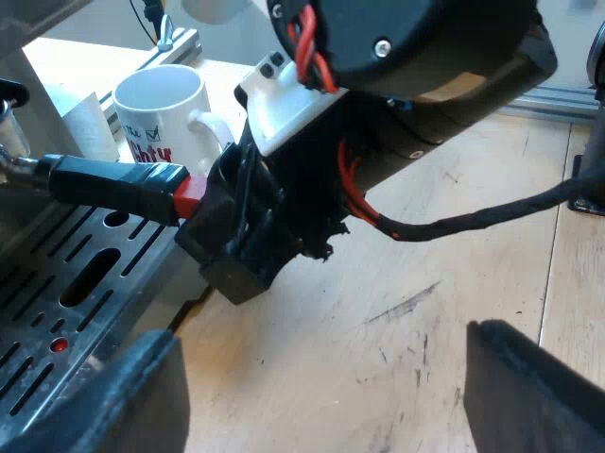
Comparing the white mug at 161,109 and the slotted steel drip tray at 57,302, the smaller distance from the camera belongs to the slotted steel drip tray.
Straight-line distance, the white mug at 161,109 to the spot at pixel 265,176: 24.3 cm.
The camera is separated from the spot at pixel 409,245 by 47.7 cm.
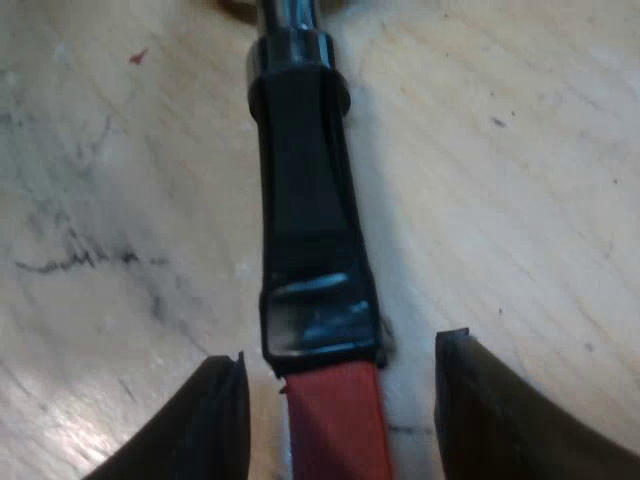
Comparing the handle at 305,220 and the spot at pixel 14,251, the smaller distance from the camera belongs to the handle at 305,220.
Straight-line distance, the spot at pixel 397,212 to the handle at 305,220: 3.7 cm.
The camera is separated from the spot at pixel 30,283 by 16.0 cm.
